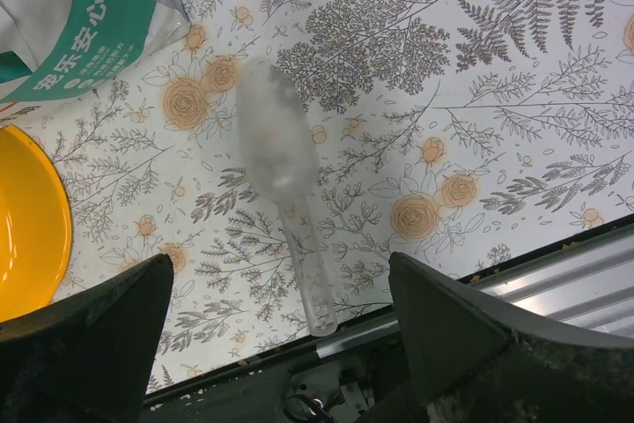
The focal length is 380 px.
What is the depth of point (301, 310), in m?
0.347
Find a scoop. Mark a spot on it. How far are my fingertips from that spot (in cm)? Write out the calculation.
Where the fingertips would meet: at (279, 262), depth ≈ 14.9 cm
Scoop: at (276, 145), depth ≈ 32.6 cm
Ahead = object depth - fingertip depth = 32.6 - 14.9 = 17.7 cm
Right of the fingertips ≈ -0.3 cm
Down from the fingertips ≈ -7.8 cm
Distance = sqrt(ahead^2 + right^2 + down^2) = sqrt(17.7^2 + (-0.3)^2 + (-7.8)^2) = 19.3 cm
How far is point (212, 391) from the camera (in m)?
0.372
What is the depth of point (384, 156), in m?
0.317
